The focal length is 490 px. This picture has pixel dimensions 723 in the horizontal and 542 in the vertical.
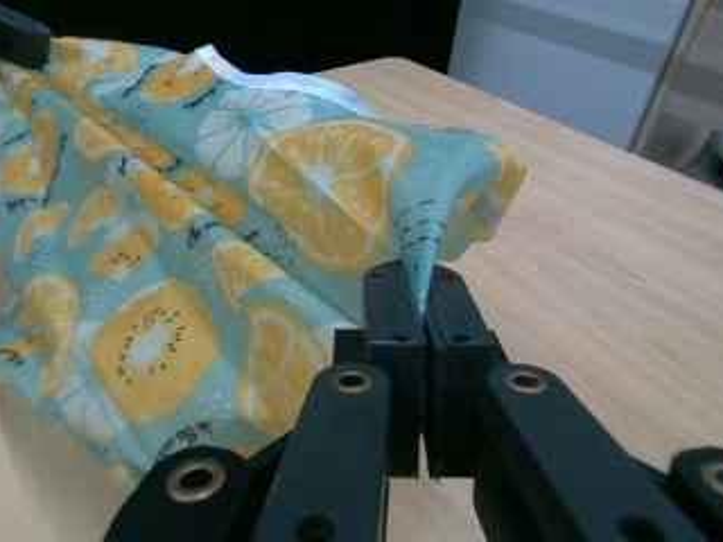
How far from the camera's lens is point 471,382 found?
3.03 inches

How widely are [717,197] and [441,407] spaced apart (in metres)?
0.496

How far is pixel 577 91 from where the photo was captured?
144.4 centimetres

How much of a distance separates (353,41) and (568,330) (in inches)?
52.57

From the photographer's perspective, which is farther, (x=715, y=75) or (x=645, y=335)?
(x=715, y=75)

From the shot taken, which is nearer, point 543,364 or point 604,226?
point 543,364

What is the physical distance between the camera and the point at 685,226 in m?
0.411

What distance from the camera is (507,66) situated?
1.562 metres

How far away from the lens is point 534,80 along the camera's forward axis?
1.523 metres

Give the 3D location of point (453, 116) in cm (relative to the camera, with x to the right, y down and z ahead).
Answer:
(10.6, -18.0, 56.9)

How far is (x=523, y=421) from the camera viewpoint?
61 millimetres

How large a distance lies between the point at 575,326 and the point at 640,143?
1307mm

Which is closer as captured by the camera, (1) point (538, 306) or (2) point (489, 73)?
(1) point (538, 306)

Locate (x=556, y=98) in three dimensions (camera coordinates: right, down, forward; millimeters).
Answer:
(601, -532, 1500)

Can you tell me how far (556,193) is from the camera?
0.447 m

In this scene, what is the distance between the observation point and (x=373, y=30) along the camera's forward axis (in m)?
1.451
